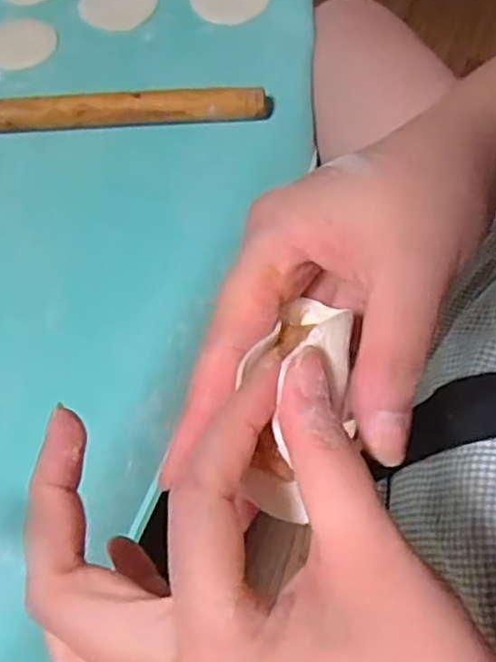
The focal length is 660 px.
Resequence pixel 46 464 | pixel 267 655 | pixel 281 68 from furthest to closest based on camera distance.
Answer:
1. pixel 281 68
2. pixel 46 464
3. pixel 267 655

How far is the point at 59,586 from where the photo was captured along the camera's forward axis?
0.571 ft

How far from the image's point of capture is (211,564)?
158mm

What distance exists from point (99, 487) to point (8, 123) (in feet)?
0.98

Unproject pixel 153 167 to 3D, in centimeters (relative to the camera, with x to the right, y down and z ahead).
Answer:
(-7.6, -13.2, 52.2)

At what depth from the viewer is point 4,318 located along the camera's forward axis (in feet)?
1.57

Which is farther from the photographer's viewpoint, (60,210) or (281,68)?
(281,68)

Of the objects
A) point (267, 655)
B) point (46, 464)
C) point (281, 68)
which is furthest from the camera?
point (281, 68)

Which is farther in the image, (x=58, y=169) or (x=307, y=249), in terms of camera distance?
(x=58, y=169)

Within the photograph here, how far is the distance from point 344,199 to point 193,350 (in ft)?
0.92

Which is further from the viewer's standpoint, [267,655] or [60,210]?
[60,210]

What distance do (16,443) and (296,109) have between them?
35.4 centimetres

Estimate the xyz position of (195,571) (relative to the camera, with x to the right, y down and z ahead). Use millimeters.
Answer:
(-12, 56, 158)

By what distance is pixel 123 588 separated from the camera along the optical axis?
17.5cm

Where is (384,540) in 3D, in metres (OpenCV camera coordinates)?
(0.034, 0.051, 0.164)

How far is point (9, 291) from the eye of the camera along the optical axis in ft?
1.60

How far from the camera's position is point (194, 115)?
0.53 metres

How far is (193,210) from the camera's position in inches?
20.29

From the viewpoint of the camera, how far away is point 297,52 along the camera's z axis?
579 millimetres

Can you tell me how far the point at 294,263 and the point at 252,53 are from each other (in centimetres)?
43.5

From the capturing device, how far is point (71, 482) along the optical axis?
18.7cm

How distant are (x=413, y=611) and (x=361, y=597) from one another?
0.01 m

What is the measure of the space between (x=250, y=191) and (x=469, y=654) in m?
0.43
